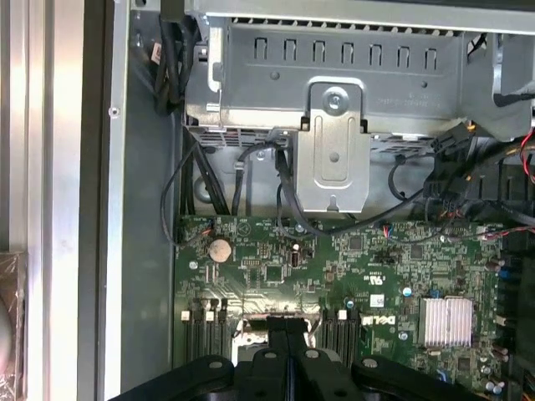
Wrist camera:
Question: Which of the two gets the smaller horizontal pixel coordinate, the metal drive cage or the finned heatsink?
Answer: the metal drive cage

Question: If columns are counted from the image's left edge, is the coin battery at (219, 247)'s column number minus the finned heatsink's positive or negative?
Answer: negative

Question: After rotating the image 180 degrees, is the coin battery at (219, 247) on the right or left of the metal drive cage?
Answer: right

